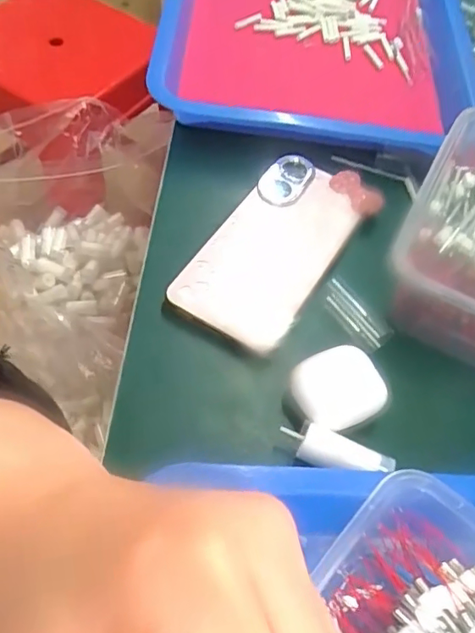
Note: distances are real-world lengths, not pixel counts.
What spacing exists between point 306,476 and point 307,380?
0.058 metres

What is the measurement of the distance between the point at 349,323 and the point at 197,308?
0.306ft

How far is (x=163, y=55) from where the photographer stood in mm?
471

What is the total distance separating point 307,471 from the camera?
26.2 centimetres

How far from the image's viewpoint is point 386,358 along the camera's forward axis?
0.345 metres

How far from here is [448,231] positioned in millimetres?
330

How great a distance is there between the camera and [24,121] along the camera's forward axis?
2.328 ft

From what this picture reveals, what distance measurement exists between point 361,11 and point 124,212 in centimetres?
54.1

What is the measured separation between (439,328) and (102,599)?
0.305 m

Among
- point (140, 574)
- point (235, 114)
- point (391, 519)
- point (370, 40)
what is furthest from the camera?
point (370, 40)

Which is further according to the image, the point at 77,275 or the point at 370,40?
the point at 77,275

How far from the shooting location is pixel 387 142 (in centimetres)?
43.2

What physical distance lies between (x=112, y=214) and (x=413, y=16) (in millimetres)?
579

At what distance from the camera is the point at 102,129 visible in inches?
35.33

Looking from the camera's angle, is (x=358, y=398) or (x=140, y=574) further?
(x=358, y=398)

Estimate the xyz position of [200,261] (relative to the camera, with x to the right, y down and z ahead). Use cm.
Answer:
(-2.4, -3.4, 35.3)

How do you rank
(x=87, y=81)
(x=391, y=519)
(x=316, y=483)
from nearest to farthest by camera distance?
(x=391, y=519)
(x=316, y=483)
(x=87, y=81)

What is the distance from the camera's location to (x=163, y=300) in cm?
34.3

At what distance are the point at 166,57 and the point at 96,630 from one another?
47.2cm

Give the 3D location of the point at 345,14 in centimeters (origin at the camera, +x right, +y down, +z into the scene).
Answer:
(9.9, -28.0, 55.2)

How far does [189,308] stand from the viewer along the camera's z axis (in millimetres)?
334

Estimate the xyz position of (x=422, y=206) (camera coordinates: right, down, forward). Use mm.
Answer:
(110, -65, 345)

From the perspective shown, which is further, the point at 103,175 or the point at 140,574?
the point at 103,175
